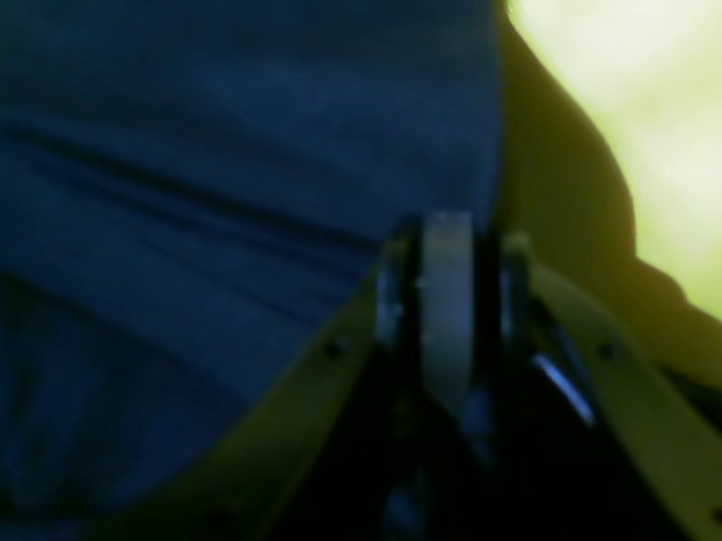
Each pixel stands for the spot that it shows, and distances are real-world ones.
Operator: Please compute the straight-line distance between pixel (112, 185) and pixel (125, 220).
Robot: 1.2 cm
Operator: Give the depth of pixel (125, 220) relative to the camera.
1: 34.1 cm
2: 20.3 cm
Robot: 2: 20.3 cm
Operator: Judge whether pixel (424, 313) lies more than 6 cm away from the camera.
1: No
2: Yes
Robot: 2: Yes
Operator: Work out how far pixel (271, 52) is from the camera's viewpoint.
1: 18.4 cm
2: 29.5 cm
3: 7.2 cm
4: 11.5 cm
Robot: 1: 18.4 cm
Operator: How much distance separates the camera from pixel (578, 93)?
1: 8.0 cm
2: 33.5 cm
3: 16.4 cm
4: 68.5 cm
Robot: 3: 16.4 cm
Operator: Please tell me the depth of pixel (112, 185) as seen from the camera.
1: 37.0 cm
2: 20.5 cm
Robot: 2: 20.5 cm
